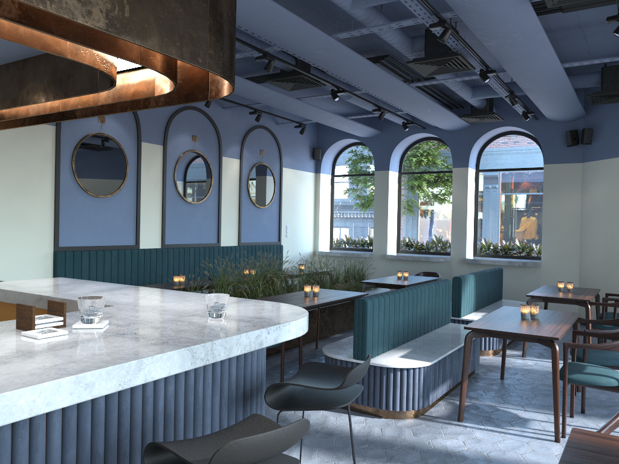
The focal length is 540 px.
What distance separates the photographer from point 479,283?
23.5ft

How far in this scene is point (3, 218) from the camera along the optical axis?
6.05m

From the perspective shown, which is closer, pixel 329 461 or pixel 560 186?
pixel 329 461

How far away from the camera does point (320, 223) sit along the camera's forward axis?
1169cm

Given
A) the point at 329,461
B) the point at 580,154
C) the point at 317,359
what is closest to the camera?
the point at 329,461

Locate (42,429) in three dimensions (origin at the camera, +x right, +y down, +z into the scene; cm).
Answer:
(-82, 61, 165)

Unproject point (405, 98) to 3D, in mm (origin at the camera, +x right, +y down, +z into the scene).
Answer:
(1382, -1919, 7683)

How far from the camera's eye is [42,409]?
140cm

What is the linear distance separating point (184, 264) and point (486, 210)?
5751mm

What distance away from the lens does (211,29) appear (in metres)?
2.36

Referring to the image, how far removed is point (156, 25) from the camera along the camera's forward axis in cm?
210

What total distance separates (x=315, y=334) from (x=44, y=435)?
5527mm

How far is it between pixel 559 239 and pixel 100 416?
884 centimetres

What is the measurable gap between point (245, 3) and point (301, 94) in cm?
518

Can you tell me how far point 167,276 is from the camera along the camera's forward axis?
316 inches

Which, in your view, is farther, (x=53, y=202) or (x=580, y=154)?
(x=580, y=154)

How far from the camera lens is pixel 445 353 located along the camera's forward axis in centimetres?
463

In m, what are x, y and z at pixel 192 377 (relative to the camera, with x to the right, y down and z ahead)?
(-0.48, 0.60, 2.19)

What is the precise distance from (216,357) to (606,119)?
8.49 meters

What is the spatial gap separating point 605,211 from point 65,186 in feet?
25.9

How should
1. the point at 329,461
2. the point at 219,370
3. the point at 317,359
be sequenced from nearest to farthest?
the point at 219,370 → the point at 329,461 → the point at 317,359

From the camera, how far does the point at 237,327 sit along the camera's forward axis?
2.23 m

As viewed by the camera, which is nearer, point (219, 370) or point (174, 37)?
point (174, 37)
